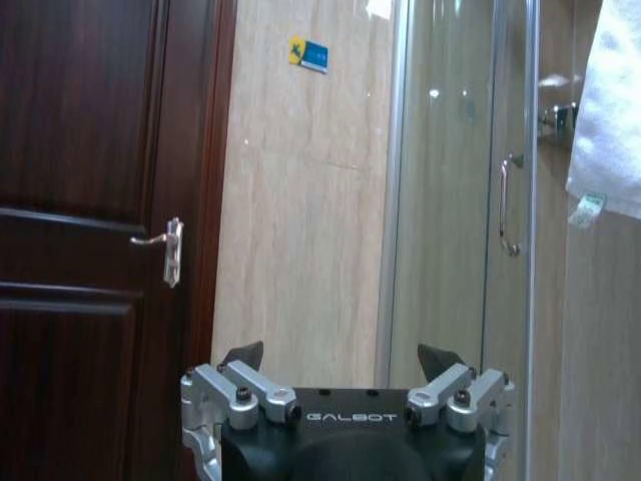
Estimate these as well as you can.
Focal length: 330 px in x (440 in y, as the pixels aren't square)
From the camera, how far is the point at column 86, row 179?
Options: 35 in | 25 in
35 in
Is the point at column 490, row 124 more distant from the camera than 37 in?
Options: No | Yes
No
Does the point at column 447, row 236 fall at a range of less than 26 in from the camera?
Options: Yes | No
No
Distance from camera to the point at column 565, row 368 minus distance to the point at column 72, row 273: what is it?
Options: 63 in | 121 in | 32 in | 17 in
17 in
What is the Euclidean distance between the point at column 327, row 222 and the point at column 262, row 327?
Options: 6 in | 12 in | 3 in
12 in
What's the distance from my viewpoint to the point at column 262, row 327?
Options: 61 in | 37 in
37 in
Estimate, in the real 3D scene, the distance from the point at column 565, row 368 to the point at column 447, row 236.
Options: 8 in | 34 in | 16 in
34 in
